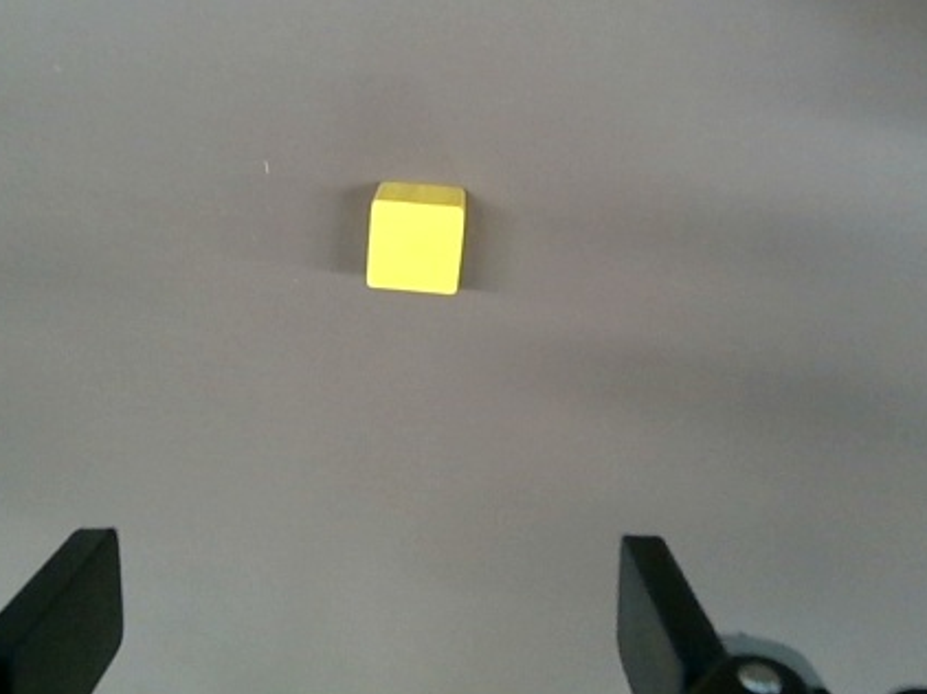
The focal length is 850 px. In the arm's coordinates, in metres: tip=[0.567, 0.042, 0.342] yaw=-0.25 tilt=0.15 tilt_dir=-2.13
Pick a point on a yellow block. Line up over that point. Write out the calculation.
Yellow block: at (416, 220)
Going straight down, the gripper lands at: (432, 218)
Gap right in the image: about -0.009 m
Gap up in the image: about -0.001 m
Image right, in the arm's axes = (cos(yaw), sin(yaw)) = (cos(-0.25), sin(-0.25)) = (0.969, -0.247)
Image up, in the arm's axes = (-sin(yaw), cos(yaw)) = (0.247, 0.969)
Move = gap right * image right + gap up * image up = -0.009 * (0.969, -0.247) + (-0.001) * (0.247, 0.969) = (-0.009, 0.001) m
Goal = tip + move = (0.567, 0.042) + (-0.009, 0.001) = (0.558, 0.043) m
Length of the move = sqrt((-0.009)^2 + 0.001^2) = 0.009 m
Lined up before the move (within 0.02 m)? 0.009 < 0.02, so yes
